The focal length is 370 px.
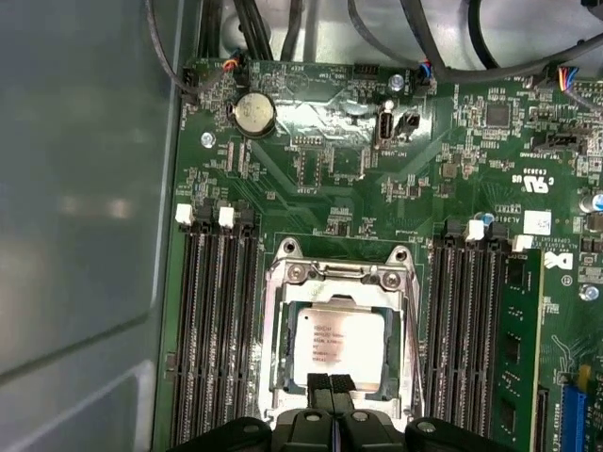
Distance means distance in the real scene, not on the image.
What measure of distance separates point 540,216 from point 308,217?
0.379ft

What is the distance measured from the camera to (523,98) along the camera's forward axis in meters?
0.187

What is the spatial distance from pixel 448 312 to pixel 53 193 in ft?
0.561

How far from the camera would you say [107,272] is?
0.144m

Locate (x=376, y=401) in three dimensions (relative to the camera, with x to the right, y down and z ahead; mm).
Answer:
(36, 82, 179)

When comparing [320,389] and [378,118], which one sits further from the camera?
[378,118]

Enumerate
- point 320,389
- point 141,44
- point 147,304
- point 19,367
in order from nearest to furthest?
point 19,367
point 320,389
point 141,44
point 147,304

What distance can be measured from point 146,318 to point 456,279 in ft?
0.497

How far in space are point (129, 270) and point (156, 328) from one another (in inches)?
1.67

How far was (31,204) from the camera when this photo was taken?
0.103 metres

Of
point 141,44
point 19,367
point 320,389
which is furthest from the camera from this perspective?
point 141,44

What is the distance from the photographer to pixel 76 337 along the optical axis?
12.7cm

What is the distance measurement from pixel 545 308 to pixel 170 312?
18.8 centimetres

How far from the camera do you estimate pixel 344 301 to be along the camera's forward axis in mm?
180

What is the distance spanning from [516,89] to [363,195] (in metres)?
0.095

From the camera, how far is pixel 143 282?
0.571 feet

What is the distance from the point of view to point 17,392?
10.3 centimetres

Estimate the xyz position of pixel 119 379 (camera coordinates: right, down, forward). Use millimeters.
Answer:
(-79, 64, 159)

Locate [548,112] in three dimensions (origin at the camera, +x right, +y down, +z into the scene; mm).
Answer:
(125, -60, 186)

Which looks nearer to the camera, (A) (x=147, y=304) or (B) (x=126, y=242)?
(B) (x=126, y=242)

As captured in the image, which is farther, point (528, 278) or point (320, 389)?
point (528, 278)

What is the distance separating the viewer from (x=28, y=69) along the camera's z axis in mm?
98

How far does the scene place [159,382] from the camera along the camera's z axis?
189 millimetres
